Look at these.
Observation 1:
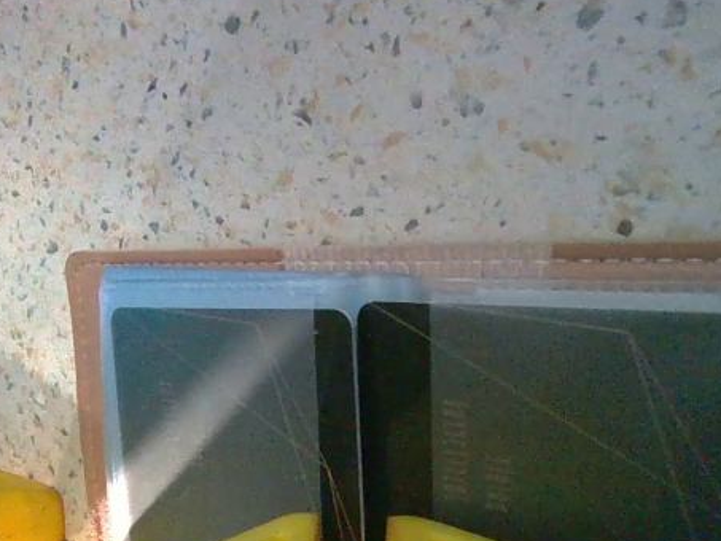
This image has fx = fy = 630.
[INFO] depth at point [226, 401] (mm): 106
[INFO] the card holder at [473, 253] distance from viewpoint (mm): 90
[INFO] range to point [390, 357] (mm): 90
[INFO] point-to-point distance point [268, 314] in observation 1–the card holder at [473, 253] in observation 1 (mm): 35
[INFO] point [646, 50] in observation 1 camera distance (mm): 78
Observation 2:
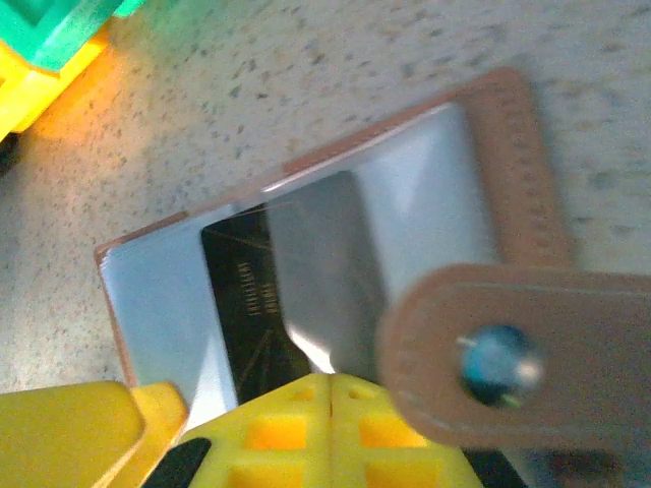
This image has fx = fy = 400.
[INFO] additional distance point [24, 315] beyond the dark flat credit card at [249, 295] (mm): 138
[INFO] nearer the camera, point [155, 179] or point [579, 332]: point [579, 332]
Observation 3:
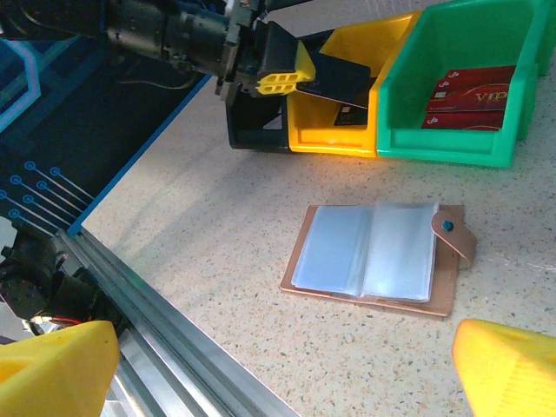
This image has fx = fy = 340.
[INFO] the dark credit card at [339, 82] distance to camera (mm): 372
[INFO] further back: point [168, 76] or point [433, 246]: point [168, 76]
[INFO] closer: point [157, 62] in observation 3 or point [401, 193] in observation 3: point [401, 193] in observation 3
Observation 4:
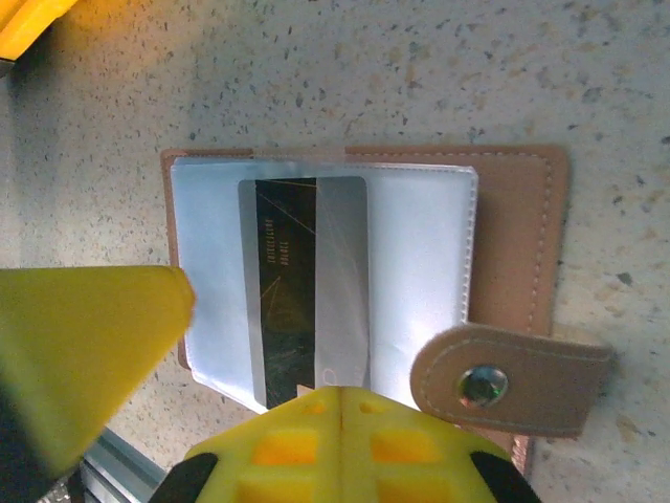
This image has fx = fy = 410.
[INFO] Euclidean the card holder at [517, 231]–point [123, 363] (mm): 91
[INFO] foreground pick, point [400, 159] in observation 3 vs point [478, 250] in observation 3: point [478, 250] in observation 3
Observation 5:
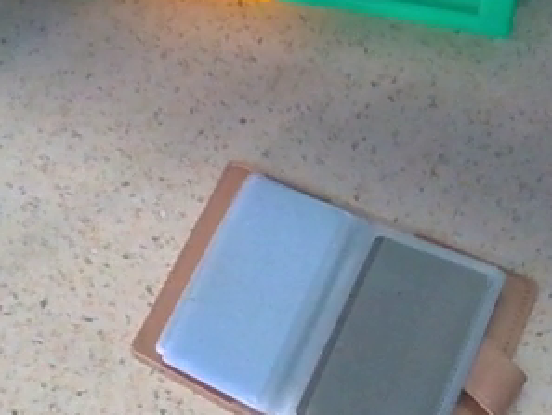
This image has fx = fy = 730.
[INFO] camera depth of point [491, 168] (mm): 330
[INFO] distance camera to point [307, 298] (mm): 324
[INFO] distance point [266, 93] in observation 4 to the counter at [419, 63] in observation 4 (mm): 59
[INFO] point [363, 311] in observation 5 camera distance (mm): 313
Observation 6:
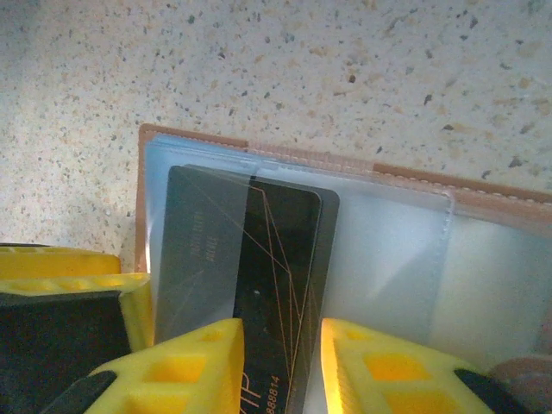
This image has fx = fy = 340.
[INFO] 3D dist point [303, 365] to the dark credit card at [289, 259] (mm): 33
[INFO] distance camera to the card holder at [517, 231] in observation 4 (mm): 99
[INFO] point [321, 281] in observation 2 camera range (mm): 93
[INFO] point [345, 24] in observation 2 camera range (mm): 96
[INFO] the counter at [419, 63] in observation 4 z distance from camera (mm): 108
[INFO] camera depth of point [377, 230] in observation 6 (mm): 90
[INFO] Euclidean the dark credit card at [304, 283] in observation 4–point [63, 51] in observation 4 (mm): 224
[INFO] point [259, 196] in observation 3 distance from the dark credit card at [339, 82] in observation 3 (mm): 174
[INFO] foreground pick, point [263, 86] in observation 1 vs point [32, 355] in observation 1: point [263, 86] in observation 1
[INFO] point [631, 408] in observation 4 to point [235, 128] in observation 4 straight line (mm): 149
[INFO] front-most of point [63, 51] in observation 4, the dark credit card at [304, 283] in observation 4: dark credit card at [304, 283] in observation 4
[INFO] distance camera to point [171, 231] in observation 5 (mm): 370
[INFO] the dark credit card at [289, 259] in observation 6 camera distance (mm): 100
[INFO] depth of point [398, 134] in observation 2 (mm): 84
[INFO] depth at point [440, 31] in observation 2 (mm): 82
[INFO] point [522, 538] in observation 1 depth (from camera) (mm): 80
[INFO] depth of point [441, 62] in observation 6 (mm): 82
